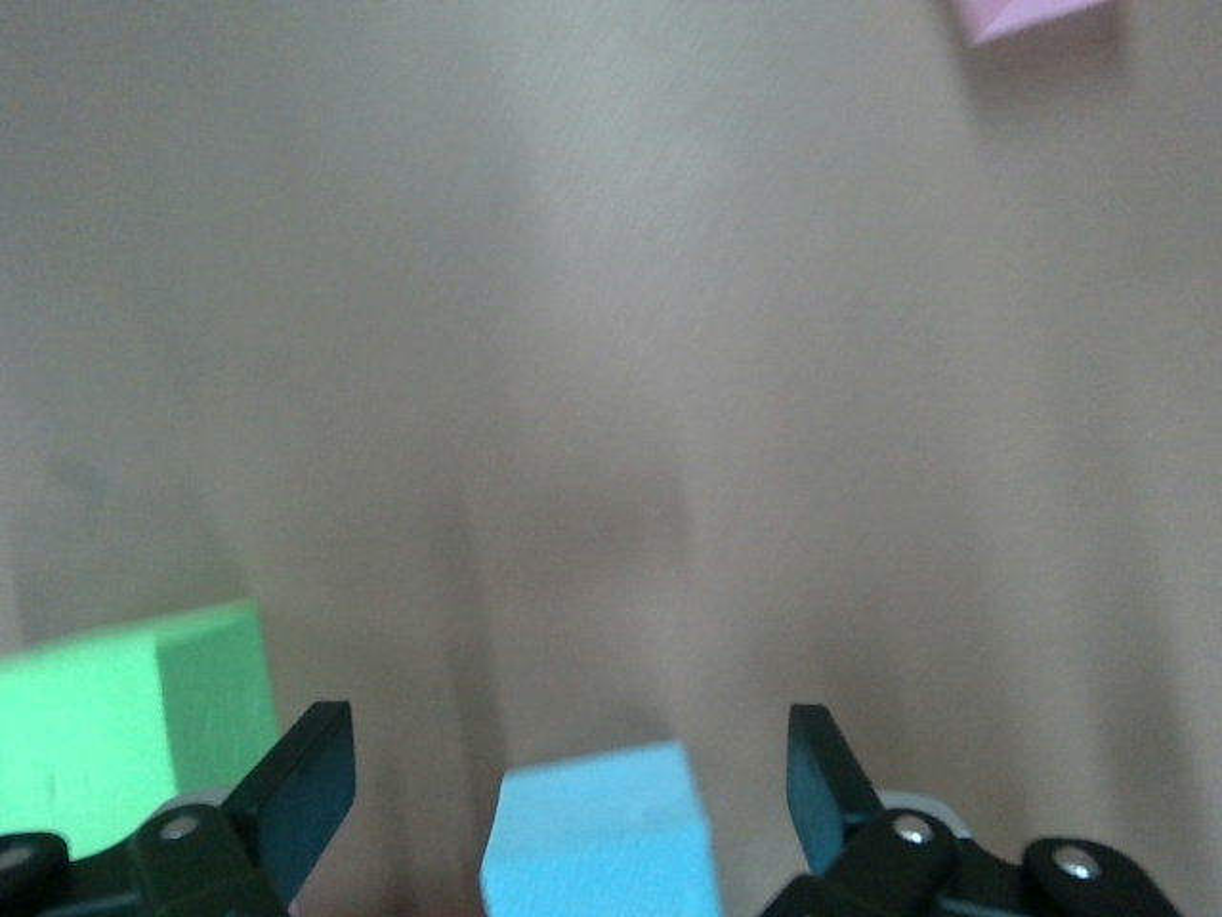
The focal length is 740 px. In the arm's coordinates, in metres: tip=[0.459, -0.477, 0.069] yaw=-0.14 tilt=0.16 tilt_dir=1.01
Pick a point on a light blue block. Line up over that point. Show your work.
Light blue block: pixel (600, 835)
Where the gripper would land: (571, 670)
Gap right in the image ≈ 0.007 m
Gap up in the image ≈ -0.026 m
Image right, in the arm's axes = (cos(yaw), sin(yaw)) = (cos(-0.14), sin(-0.14)) = (0.990, -0.140)
Image up, in the arm's axes = (-sin(yaw), cos(yaw)) = (0.140, 0.990)
Move = gap right × image right + gap up × image up = 0.007 × (0.990, -0.140) + (-0.026) × (0.140, 0.990) = (0.003, -0.027) m
Target = tip + move = (0.459, -0.477) + (0.003, -0.027) = (0.462, -0.504) m
Length of the move = √(0.003² + (-0.027)²) = 0.027 m
Lined up to begin with (within 0.02 m)? 0.027 ≥ 0.02, so no
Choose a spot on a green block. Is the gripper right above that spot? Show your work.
Green block: pixel (125, 717)
Where the gripper would land: (571, 670)
Gap right in the image ≈ -0.109 m
Gap up in the image ≈ 0.004 m
Image right, in the arm's axes = (cos(yaw), sin(yaw)) = (cos(-0.14), sin(-0.14)) = (0.990, -0.140)
Image up, in the arm's axes = (-sin(yaw), cos(yaw)) = (0.140, 0.990)
Move = gap right × image right + gap up × image up = -0.109 × (0.990, -0.140) + 0.004 × (0.140, 0.990) = (-0.107, 0.019) m
Target = tip + move = (0.459, -0.477) + (-0.107, 0.019) = (0.352, -0.458) m
Length of the move = √((-0.107)² + 0.019²) = 0.109 m
Lined up (within 0.02 m)? 0.109 ≥ 0.02, so no
